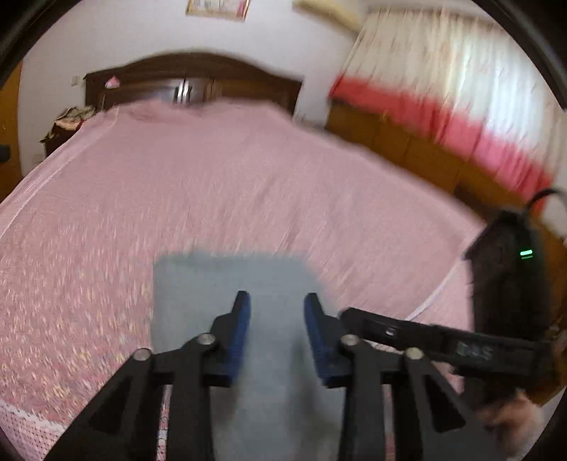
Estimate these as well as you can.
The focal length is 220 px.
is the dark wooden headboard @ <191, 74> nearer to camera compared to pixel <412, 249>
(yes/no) no
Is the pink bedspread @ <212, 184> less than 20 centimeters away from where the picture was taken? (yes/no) no
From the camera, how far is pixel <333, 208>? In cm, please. 41.1 centimeters
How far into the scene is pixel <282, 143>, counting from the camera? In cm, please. 82.8 centimeters
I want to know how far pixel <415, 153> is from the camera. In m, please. 1.737 meters
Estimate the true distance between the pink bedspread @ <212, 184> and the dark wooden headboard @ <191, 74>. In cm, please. 205.0 centimeters
